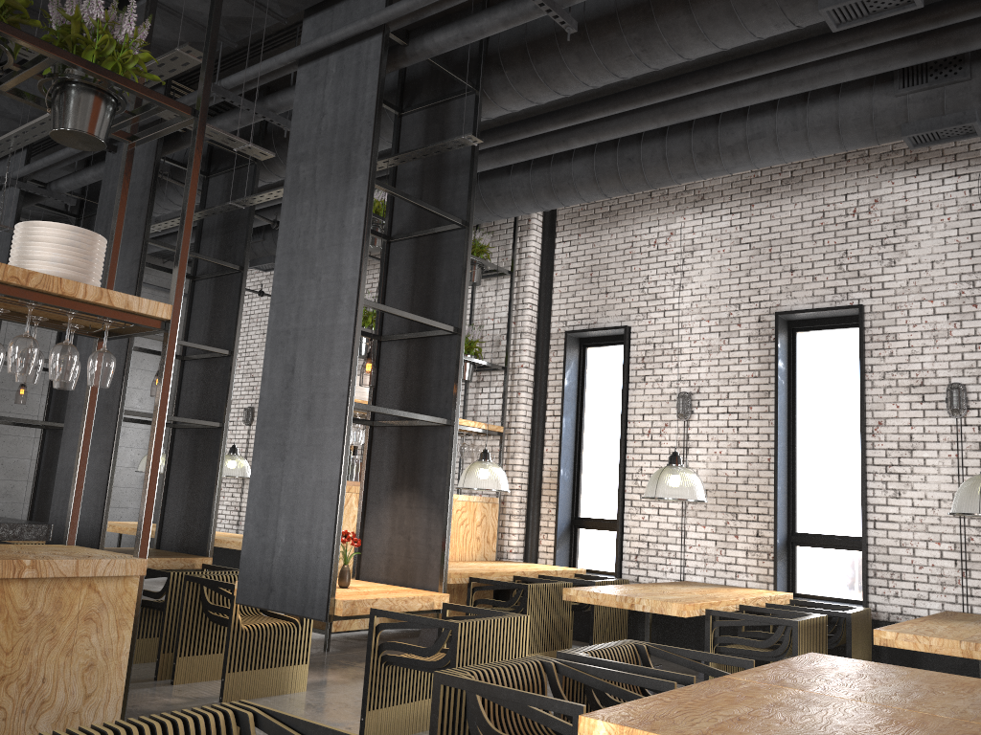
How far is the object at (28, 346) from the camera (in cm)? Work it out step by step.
Opposite edges: (28, 309), (35, 383)
True size ≈ 29.8 cm
Size in the image = √((35 - 28)² + (383 - 309)²) = 74 px
Focal length ≈ 850 px
Depth = focal length · true size / size in the image = 850 · 29.8 / 74 = 342.3 cm
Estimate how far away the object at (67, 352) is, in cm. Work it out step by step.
Opposite edges: (69, 322), (69, 390)
True size ≈ 28.2 cm
Size in the image = 390 - 322 = 68 px
Depth = focal length · true size / size in the image = 850 · 28.2 / 68 = 352.5 cm
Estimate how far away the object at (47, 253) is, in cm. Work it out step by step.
Opposite edges: (10, 253), (105, 252)
True size ≈ 38.1 cm
Size in the image = √((105 - 10)² + (253 - 252)²) = 95 px
Depth = focal length · true size / size in the image = 850 · 38.1 / 95 = 340.9 cm
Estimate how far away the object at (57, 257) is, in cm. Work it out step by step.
Opposite edges: (8, 259), (103, 260)
True size ≈ 38.0 cm
Size in the image = √((103 - 8)² + (260 - 259)²) = 95 px
Depth = focal length · true size / size in the image = 850 · 38.0 / 95 = 340.0 cm
